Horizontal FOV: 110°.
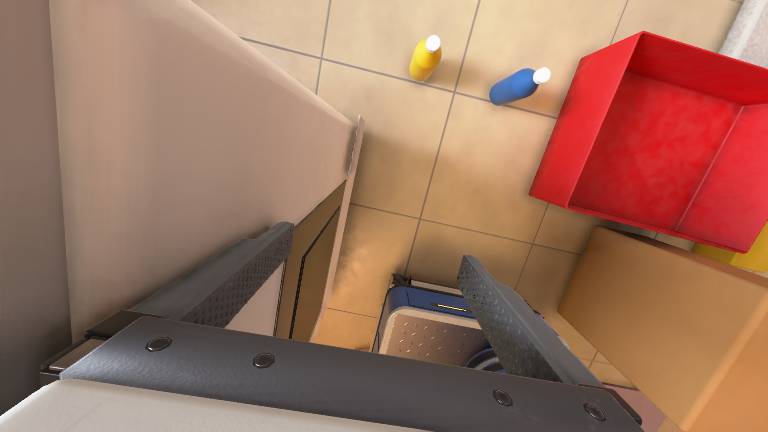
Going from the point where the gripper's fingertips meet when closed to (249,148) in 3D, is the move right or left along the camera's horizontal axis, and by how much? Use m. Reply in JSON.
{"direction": "left", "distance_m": 0.065}

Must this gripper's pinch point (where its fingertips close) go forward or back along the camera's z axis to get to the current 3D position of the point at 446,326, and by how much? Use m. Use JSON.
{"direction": "forward", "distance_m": 0.542}

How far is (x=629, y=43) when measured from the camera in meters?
0.654

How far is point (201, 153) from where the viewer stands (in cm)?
10.5

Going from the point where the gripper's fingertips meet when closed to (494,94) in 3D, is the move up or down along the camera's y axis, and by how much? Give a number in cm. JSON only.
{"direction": "up", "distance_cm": 39.0}

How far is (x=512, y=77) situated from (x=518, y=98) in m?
0.056

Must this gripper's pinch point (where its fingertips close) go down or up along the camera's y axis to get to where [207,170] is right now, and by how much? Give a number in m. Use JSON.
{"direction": "up", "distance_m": 0.047}

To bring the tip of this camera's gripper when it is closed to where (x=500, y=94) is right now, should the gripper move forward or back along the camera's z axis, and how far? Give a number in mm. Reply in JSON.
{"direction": "forward", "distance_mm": 566}

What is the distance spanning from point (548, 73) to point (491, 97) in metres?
0.225

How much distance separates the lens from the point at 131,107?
0.074 meters

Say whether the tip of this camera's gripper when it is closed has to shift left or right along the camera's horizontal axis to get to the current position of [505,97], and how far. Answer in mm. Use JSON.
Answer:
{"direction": "right", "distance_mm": 344}

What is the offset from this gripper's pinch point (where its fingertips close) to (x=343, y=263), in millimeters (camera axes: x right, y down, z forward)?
(-143, 145, 785)

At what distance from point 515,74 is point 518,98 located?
61 mm

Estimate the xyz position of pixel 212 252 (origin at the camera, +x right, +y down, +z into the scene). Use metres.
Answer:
(-0.081, 0.017, 0.128)

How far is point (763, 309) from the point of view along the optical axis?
0.526 metres

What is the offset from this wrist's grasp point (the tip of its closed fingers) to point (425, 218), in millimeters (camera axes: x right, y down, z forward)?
(150, -20, 744)

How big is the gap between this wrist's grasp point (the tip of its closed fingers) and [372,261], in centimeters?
79.6

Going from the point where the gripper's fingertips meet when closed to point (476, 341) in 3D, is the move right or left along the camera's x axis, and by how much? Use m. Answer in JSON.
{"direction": "right", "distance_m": 0.264}

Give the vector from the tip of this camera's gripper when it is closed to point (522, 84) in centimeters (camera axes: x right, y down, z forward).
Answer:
(34.7, -35.4, 46.5)

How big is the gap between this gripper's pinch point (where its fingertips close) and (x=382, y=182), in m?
0.725
